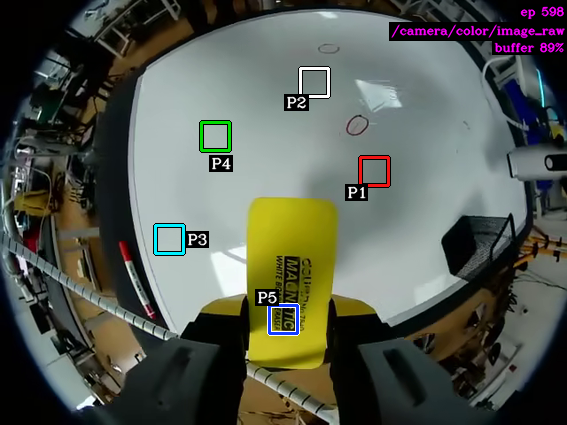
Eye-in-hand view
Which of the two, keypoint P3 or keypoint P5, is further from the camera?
keypoint P3

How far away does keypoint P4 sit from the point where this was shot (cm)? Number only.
21.3

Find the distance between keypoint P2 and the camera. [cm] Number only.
20.3

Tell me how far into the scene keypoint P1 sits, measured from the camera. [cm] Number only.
20.2

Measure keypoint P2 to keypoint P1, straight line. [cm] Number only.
14.3

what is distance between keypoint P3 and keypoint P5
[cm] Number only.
20.9

